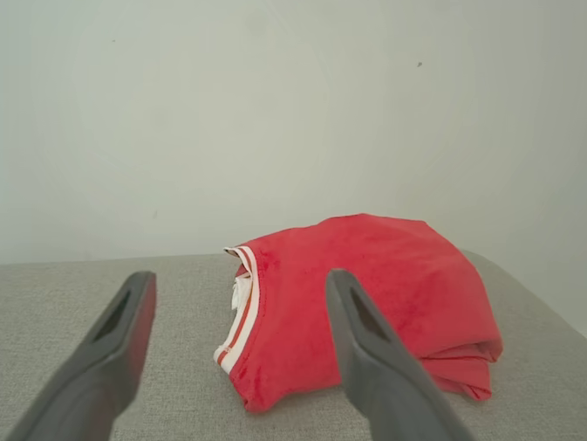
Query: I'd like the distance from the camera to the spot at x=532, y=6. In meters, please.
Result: 0.597 m.
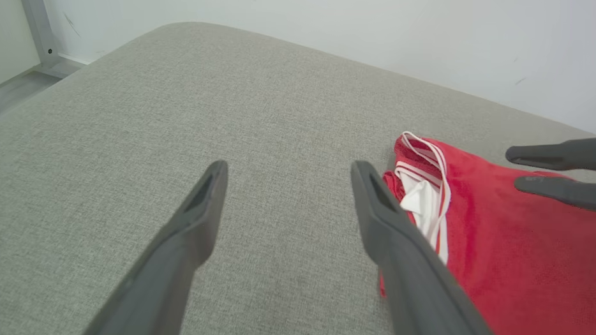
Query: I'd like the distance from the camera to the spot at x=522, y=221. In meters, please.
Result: 0.231 m.
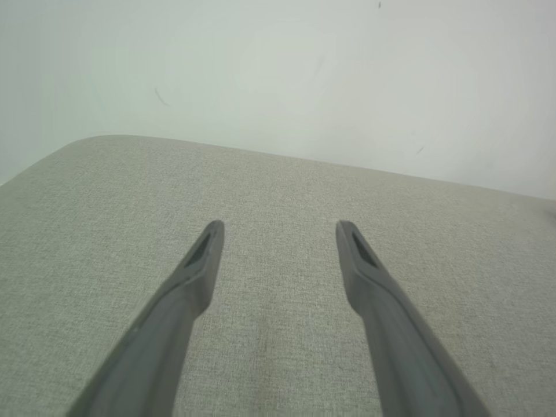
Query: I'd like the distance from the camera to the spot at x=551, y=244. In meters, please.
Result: 0.348 m.
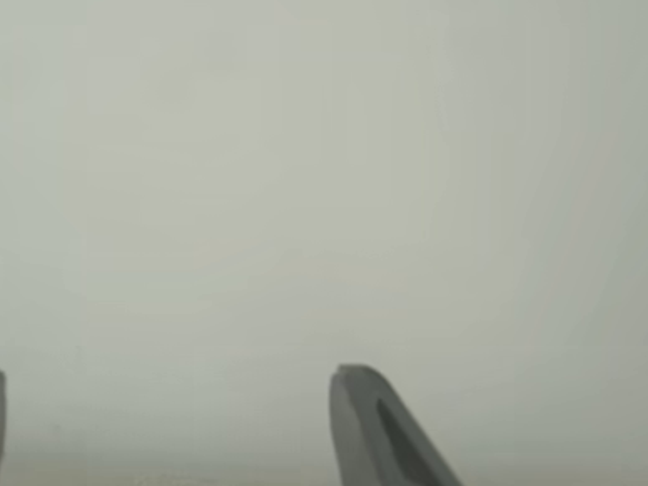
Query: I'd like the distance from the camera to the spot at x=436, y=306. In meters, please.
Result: 0.517 m.
